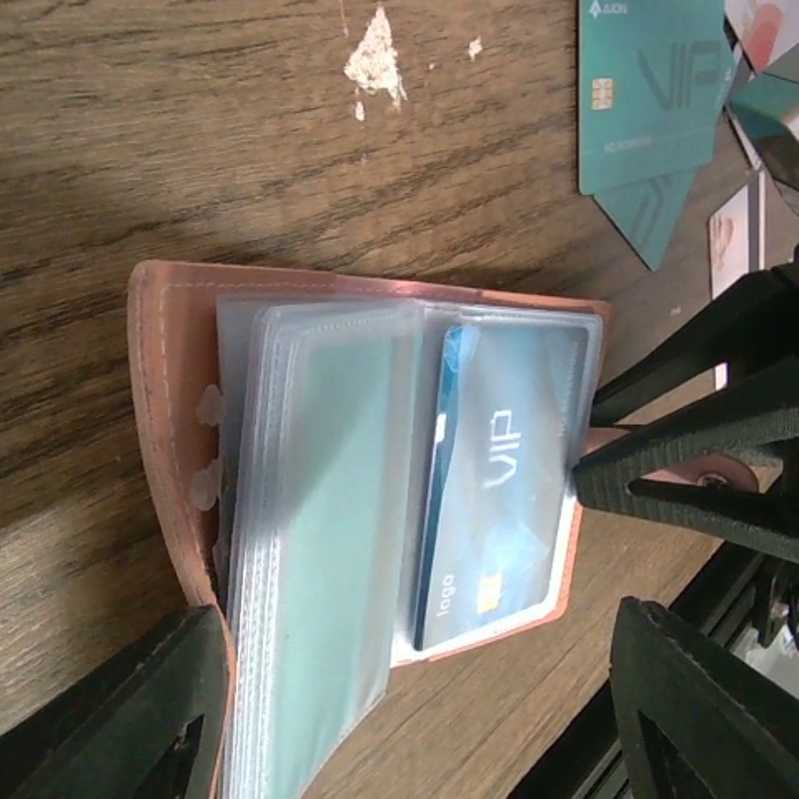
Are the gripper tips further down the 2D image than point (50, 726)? No
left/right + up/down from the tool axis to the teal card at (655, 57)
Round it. Right 0.07 m and up 0.09 m
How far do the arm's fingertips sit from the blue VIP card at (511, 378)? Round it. Roughly 0.09 m
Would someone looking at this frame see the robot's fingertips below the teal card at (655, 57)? Yes
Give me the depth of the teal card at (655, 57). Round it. Roughly 0.20 m
